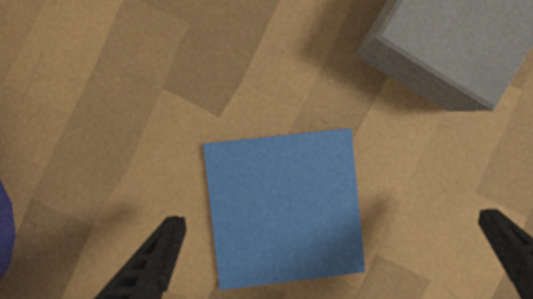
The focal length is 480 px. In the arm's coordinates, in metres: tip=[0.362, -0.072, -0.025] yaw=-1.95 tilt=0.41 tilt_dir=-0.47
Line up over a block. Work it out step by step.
Block: pixel (460, 21)
Spot straight below the gripper: (322, 198)
Offset right in the image ≈ 0.040 m
Offset up in the image ≈ 0.059 m
Image right, in the arm's axes = (cos(yaw), sin(yaw)) = (cos(-1.95), sin(-1.95)) = (-0.370, -0.929)
Image up, in the arm's axes = (-sin(yaw), cos(yaw)) = (0.929, -0.370)
Move = offset right · image right + offset up · image up = 0.040 · (-0.370, -0.929) + 0.059 · (0.929, -0.370) = (0.040, -0.059) m
Goal = tip + move = (0.362, -0.072) + (0.040, -0.059) = (0.402, -0.131) m
Distance to move = √(0.040² + (-0.059)²) = 0.071 m
Lined up to begin with (within 0.02 m)? 0.071 ≥ 0.02, so no
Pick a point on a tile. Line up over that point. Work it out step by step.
Tile: pixel (284, 208)
Spot straight below the gripper: (322, 198)
Offset right in the image ≈ -0.014 m
Offset up in the image ≈ -0.003 m
Image right, in the arm's axes = (cos(yaw), sin(yaw)) = (cos(-1.95), sin(-1.95)) = (-0.370, -0.929)
Image up, in the arm's axes = (-sin(yaw), cos(yaw)) = (0.929, -0.370)
Move = offset right · image right + offset up · image up = -0.014 · (-0.370, -0.929) + (-0.003) · (0.929, -0.370) = (0.002, 0.014) m
Goal = tip + move = (0.362, -0.072) + (0.002, 0.014) = (0.364, -0.058) m
Distance to move = √(0.002² + 0.014²) = 0.014 m
Lined up to begin with (within 0.02 m)? 0.014 < 0.02, so yes
